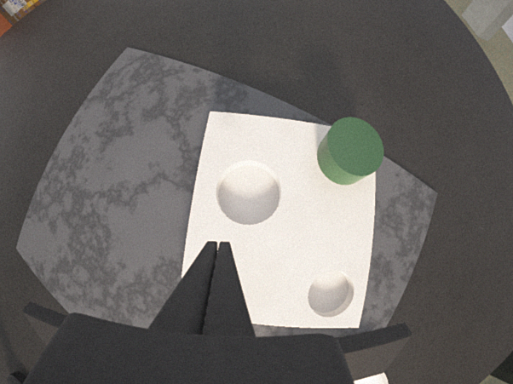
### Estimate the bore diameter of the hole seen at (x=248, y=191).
Approx. 5 cm

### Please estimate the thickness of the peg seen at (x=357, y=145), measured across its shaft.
Approx. 5 cm

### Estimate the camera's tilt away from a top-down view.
Approx. 11°

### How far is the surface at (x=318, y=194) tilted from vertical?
Approx. 90°

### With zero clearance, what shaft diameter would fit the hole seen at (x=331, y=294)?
Approx. 4 cm

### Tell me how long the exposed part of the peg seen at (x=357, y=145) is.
Approx. 3 cm

